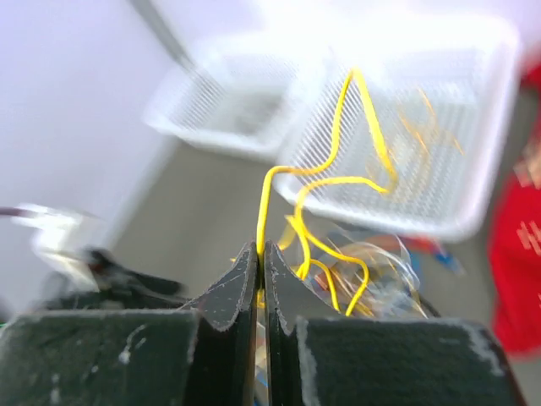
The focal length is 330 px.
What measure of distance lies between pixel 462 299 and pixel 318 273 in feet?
0.678

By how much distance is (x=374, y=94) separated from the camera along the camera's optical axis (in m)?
0.647

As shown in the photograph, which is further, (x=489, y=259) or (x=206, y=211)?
(x=206, y=211)

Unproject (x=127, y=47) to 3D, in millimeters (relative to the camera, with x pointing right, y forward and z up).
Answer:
(-331, 757, 364)

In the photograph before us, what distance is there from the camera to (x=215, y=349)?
0.041 meters

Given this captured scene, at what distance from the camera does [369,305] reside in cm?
48.1

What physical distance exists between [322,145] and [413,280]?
0.254 m

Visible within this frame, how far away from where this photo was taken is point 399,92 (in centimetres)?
62.6

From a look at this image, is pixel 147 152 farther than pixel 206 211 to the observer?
Yes

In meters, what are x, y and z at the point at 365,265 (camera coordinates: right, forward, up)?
(0.148, 0.514, -0.092)

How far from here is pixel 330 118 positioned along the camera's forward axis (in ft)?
1.887

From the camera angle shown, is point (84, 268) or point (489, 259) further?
point (489, 259)

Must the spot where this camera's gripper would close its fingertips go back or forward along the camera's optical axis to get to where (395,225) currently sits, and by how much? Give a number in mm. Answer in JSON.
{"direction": "forward", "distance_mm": 311}

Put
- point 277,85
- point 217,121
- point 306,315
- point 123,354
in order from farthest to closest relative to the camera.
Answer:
point 217,121 → point 277,85 → point 306,315 → point 123,354

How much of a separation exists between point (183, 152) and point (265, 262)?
2.650 feet

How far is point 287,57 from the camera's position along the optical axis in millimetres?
734

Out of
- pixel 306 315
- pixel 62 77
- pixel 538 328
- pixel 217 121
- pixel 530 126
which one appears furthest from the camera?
pixel 217 121

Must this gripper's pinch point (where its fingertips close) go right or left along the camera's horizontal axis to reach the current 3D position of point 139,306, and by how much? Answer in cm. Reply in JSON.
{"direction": "left", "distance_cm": 12.0}

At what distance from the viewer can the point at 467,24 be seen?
0.511 meters

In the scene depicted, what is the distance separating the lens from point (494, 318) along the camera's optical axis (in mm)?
412

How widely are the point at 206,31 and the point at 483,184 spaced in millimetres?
679

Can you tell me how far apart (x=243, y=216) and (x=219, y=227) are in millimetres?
56

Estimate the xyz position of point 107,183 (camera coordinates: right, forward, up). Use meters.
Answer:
(-0.387, 0.784, 0.052)

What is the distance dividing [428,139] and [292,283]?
0.578m

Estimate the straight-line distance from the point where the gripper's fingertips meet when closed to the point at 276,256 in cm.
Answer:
2.7

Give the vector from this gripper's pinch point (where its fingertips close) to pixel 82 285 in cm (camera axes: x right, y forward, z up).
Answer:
(-17.2, 15.8, -5.4)

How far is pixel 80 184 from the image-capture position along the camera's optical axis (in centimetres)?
73.4
